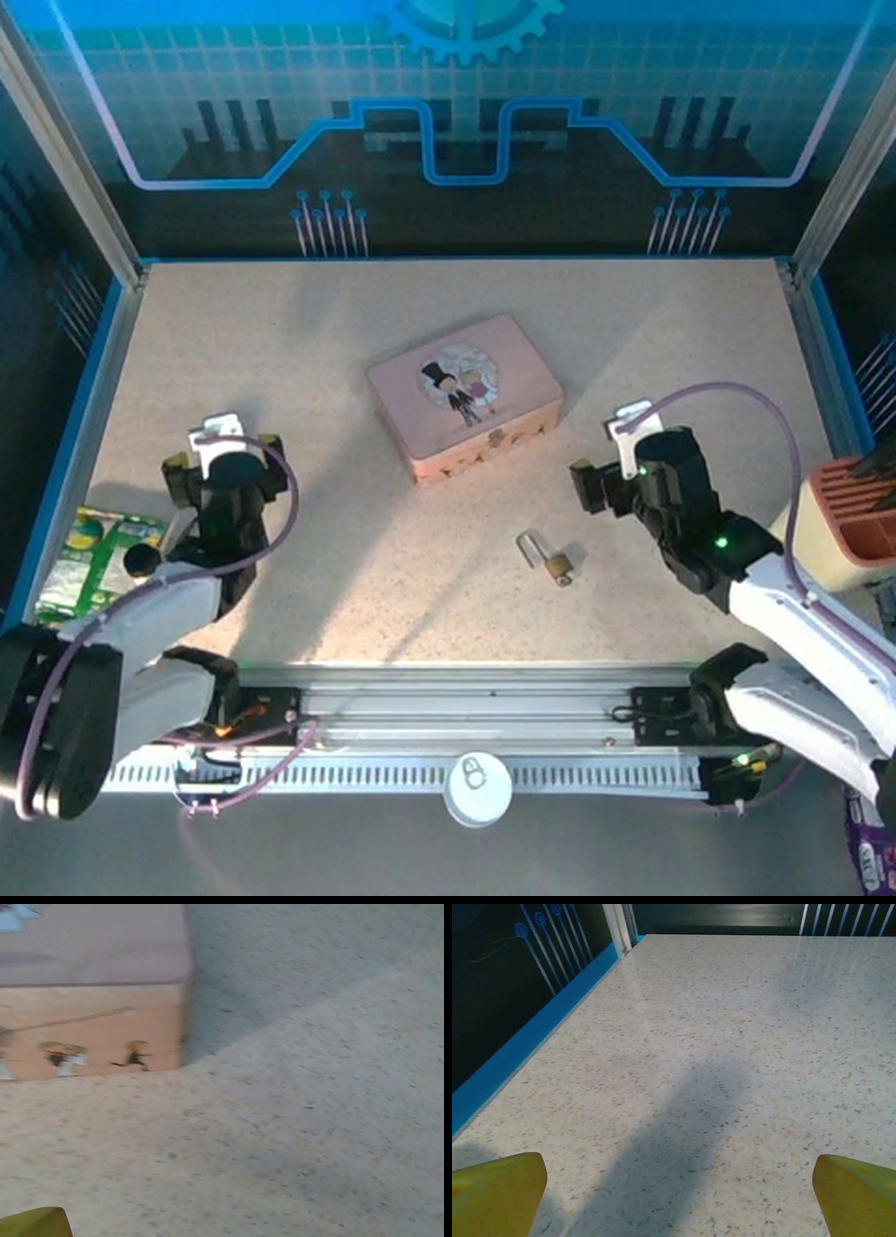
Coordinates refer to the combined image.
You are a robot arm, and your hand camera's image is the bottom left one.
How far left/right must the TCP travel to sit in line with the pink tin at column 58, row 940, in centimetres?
left: 10.9cm
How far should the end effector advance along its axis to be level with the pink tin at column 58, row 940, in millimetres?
roughly 151mm
